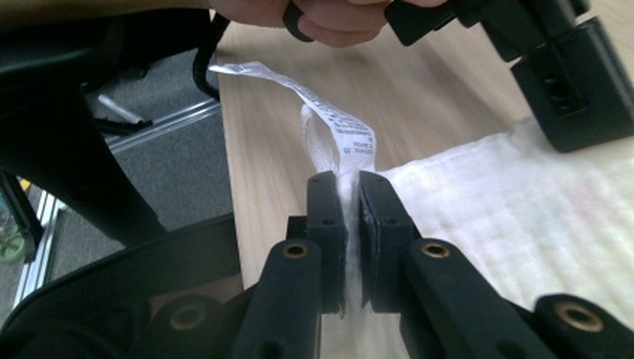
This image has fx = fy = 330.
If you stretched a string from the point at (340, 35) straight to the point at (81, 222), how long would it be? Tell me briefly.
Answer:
The point at (340, 35) and the point at (81, 222) sit about 122.2 cm from each other.
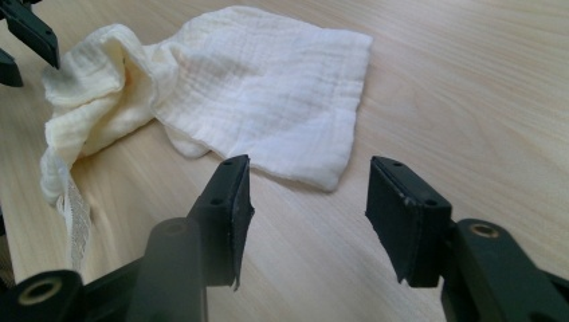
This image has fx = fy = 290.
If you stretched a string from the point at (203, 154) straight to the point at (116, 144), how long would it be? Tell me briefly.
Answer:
The point at (203, 154) and the point at (116, 144) sit about 7.3 cm from each other.
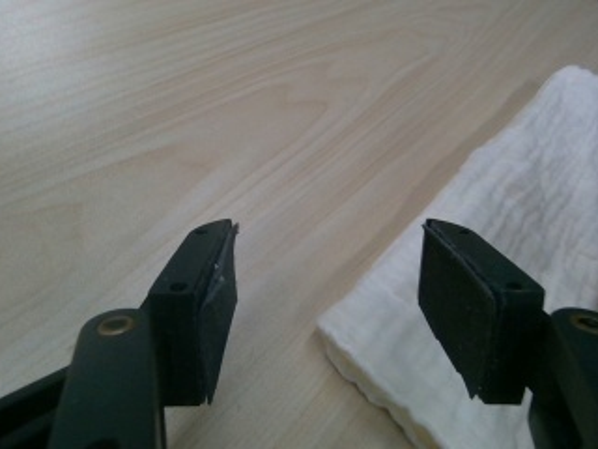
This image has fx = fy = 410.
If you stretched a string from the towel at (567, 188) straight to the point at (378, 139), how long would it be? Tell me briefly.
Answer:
The towel at (567, 188) and the point at (378, 139) sit about 11.1 cm from each other.
